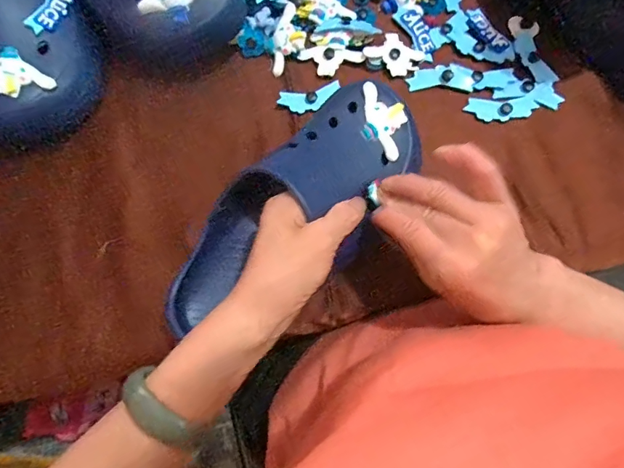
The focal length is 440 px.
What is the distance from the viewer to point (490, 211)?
0.909 ft

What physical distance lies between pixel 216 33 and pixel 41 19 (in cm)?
15.0

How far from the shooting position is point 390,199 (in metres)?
0.323

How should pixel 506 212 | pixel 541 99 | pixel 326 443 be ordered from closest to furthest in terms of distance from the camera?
1. pixel 326 443
2. pixel 506 212
3. pixel 541 99

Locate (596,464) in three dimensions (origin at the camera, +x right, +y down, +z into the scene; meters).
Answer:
(0.116, 0.094, 0.182)

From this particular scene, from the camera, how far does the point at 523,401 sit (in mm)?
217

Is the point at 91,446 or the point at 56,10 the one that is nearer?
the point at 91,446

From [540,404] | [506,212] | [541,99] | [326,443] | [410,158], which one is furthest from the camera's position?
[541,99]

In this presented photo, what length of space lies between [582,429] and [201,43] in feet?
1.376

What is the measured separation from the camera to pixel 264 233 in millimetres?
290

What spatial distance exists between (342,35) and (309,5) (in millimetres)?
46

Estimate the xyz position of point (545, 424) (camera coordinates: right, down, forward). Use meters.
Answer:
(0.106, 0.087, 0.201)

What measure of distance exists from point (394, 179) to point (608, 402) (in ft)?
0.592

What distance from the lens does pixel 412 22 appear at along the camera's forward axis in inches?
17.14

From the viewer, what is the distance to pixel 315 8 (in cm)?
43.0

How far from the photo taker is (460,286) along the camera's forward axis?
27.3cm

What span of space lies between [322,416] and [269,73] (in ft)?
1.025

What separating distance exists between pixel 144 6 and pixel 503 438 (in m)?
0.398

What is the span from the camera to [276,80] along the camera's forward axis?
430mm

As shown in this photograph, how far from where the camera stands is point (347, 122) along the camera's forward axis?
0.352m

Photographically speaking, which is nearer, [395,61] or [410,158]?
[410,158]

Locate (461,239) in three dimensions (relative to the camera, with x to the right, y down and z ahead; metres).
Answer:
(0.092, 0.003, 0.273)

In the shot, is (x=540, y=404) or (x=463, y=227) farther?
(x=463, y=227)
